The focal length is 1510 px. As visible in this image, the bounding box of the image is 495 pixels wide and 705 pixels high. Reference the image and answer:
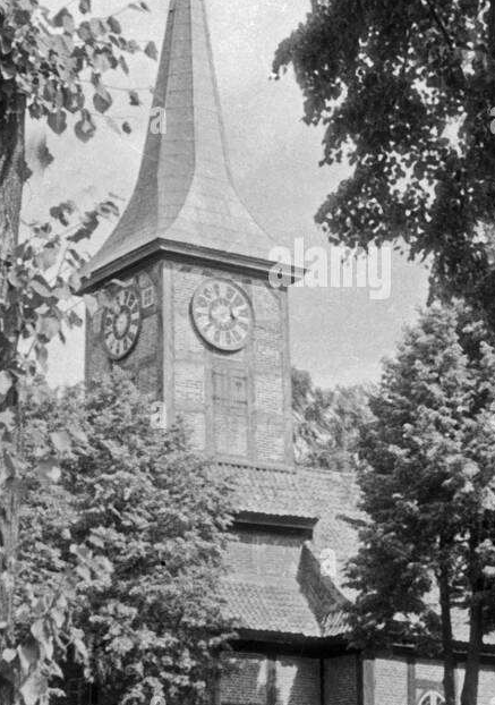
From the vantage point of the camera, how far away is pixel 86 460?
98.9 ft

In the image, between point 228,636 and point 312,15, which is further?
point 228,636

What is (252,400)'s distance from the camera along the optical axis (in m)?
43.5

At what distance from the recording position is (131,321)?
144ft

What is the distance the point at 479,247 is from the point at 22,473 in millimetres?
7291

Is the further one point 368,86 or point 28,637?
point 368,86

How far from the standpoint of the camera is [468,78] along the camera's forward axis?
38.2 feet

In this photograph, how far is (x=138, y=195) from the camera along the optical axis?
4651 centimetres

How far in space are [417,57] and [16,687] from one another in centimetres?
772

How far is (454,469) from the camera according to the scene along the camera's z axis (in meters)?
26.6

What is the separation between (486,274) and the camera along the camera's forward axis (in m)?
12.2

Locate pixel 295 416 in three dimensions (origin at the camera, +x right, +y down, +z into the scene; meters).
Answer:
(1.78, 2.38, 56.08)

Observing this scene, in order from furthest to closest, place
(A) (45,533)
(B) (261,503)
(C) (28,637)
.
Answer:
(B) (261,503)
(A) (45,533)
(C) (28,637)

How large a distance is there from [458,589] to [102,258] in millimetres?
22018

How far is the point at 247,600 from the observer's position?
33.7 meters

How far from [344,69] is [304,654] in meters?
22.3

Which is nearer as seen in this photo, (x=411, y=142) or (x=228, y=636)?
(x=411, y=142)

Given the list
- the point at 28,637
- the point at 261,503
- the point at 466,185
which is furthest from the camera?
the point at 261,503

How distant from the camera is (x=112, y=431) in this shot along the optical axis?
101 feet

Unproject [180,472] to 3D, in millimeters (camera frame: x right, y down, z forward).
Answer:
(-1346, 2419, 30676)

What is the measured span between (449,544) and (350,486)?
14.3 meters

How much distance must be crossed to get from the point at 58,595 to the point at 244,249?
3893 centimetres

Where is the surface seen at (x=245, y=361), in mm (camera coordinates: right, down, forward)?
(-58, 244, 43896)
